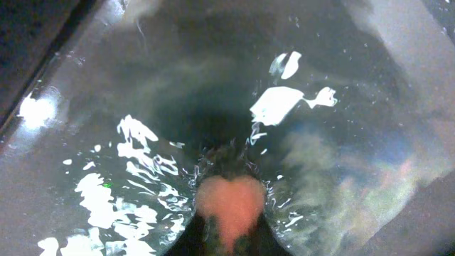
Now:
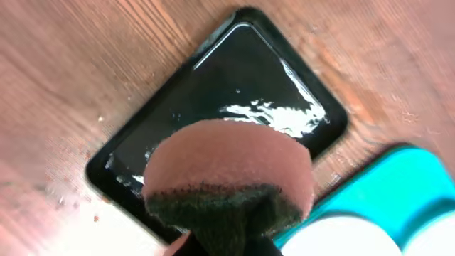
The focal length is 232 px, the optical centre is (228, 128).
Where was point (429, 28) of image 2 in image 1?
out of view
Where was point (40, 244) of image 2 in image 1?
out of view
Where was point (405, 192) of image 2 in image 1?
out of view
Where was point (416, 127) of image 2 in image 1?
out of view
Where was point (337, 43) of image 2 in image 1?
out of view
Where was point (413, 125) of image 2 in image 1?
out of view
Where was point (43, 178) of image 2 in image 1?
out of view
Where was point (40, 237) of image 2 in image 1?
out of view
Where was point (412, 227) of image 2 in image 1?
out of view
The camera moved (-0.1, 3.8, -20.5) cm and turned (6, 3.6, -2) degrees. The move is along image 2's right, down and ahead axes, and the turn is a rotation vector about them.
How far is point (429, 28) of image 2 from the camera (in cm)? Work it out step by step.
Match in image 1: out of view, so can't triangulate
Depth by eye: about 28.6 cm
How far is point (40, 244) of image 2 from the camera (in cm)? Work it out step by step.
Match in image 1: out of view, so can't triangulate
Depth by eye: about 31.9 cm
